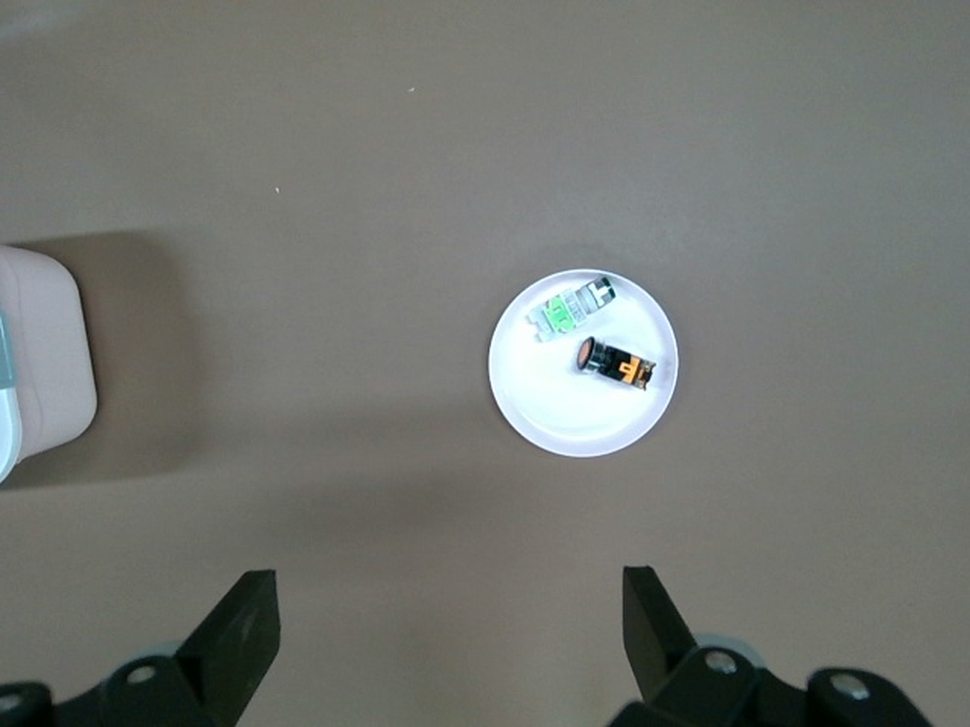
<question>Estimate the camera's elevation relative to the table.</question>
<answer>around 0.591 m</answer>
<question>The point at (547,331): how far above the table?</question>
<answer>around 0.017 m</answer>
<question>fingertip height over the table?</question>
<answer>around 0.434 m</answer>
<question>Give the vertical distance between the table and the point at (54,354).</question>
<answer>around 0.067 m</answer>
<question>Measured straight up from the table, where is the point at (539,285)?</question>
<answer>around 0.015 m</answer>
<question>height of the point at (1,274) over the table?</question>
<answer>around 0.123 m</answer>
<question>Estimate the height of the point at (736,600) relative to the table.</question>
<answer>around 0.000 m</answer>
